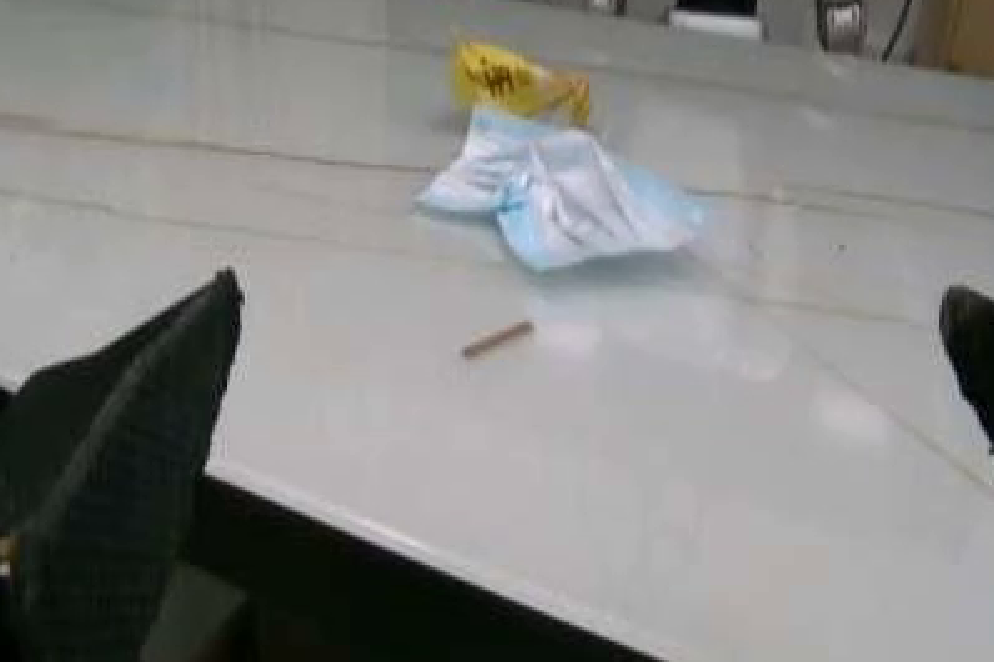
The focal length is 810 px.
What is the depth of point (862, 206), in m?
0.464
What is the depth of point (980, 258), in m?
0.410
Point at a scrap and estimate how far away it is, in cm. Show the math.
Position in the image: (510, 76)
Opposite edges: (450, 71), (588, 94)
Size in pixels = √((588 − 450)² + (94 − 71)²) = 140 px
Physical size ≈ 8.7 cm
Distance = focal length × physical size ÷ size in pixels = 810 × 8.7 ÷ 140 = 50.3 cm
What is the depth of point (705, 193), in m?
0.458
